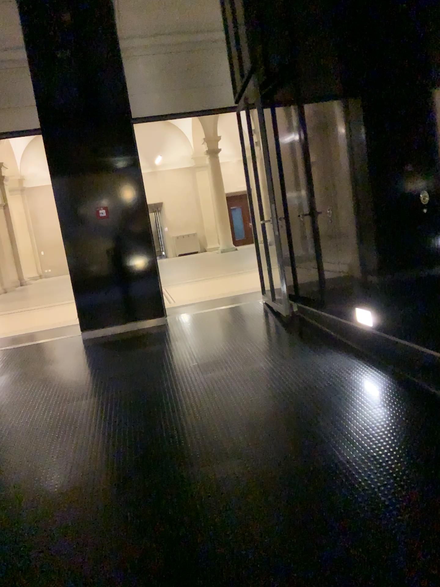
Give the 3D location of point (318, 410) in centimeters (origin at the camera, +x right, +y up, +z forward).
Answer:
(64, -79, 312)

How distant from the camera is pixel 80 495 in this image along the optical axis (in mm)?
2588

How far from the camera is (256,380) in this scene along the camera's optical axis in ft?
12.1

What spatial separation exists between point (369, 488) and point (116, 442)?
159 centimetres

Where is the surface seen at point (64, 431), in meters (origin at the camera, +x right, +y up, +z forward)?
(-1.05, -0.98, 3.31)

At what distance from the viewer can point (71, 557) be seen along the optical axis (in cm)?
211

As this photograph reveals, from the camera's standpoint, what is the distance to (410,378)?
11.4 ft

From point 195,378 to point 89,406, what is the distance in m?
0.83

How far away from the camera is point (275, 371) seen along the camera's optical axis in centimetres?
381

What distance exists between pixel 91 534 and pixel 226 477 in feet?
2.35

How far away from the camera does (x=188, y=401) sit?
3.54 metres

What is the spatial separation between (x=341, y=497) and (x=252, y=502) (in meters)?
0.41

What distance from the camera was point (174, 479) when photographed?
8.50 feet

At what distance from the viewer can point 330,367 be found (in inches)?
149

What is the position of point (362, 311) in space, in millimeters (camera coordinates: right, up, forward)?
(1167, -202, 3975)

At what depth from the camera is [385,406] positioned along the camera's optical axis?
10.3ft
